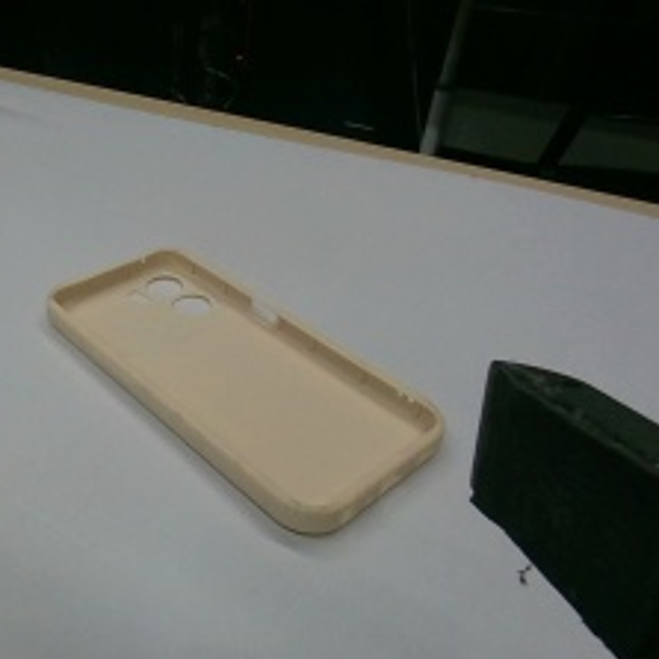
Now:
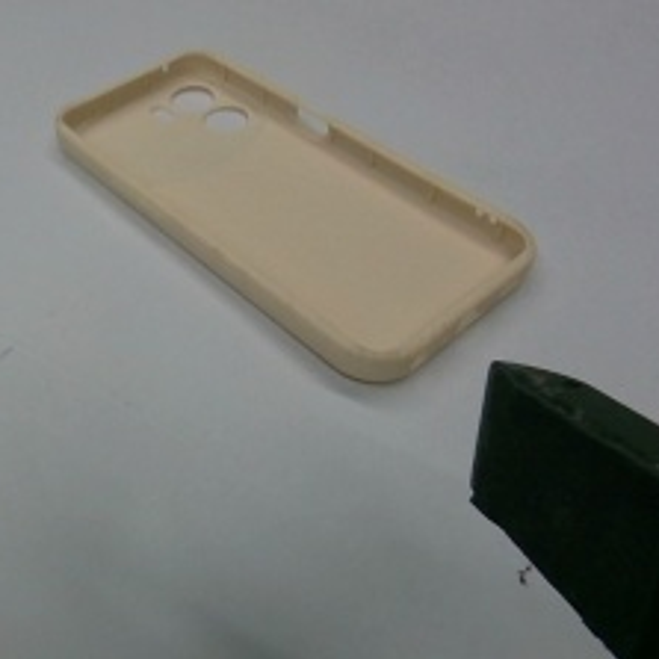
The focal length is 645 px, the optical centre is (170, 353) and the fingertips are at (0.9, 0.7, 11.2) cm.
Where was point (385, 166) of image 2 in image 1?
[324, 351]
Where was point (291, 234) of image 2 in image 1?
[242, 404]
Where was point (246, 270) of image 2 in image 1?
[202, 433]
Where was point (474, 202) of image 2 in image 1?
[395, 384]
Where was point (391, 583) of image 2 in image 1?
out of view
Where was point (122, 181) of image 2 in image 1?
[101, 352]
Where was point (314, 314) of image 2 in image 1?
[258, 472]
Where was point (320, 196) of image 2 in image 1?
[268, 373]
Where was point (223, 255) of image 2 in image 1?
[183, 419]
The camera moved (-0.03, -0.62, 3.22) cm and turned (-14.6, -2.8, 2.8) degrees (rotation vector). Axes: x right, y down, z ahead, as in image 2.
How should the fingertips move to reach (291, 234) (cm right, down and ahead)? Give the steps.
Same point in image 1: (242, 404)
Lens distortion: small
Corrected for the turn = (242, 404) rotated by (14.6, 2.8, -2.8) degrees = (274, 234)
Parallax in x = 274 - 291 = -17 px
Pixels from centre = 274 - 170 = 104 px
Depth = (focal length × move right - pixels from centre × move ahead) / parallax = (645 × (-0.03) - 104 × 3.22) / (-17) = (-19.35 - 334.88) / (-17) = -354.23 / (-17) = 20.8 cm
Right of the camera = (x - centre x) × depth / focal length = (291 - 170) × 20.8 / 645 = 3.9 cm
Down from the camera = (y - centre y) × depth / focal length = (234 - 353) × 20.8 / 645 = -3.8 cm
From the fingertips = (right, down, depth) - fingertips = (3.9, -3.8, 20.8) - (0.9, 0.7, 11.2) = (3.0, -4.5, 9.6) cm
Between the fingers? no
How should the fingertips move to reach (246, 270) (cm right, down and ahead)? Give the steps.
Same point in image 1: (202, 433)
Lens distortion: small
Corrected for the turn = (202, 433) rotated by (14.6, 2.8, -2.8) degrees = (234, 265)
Parallax in x = 234 - 246 = -12 px
Pixels from centre = 234 - 170 = 64 px
Depth = (focal length × move right - pixels from centre × move ahead) / parallax = (645 × (-0.03) - 64 × 3.22) / (-12) = (-19.35 - 206.08) / (-12) = -225.43 / (-12) = 18.8 cm
Right of the camera = (x - centre x) × depth / focal length = (246 - 170) × 18.8 / 645 = 2.2 cm
Down from the camera = (y - centre y) × depth / focal length = (270 - 353) × 18.8 / 645 = -2.4 cm
From the fingertips = (right, down, depth) - fingertips = (2.2, -2.4, 18.8) - (0.9, 0.7, 11.2) = (1.3, -3.1, 7.6) cm
Between the fingers? no
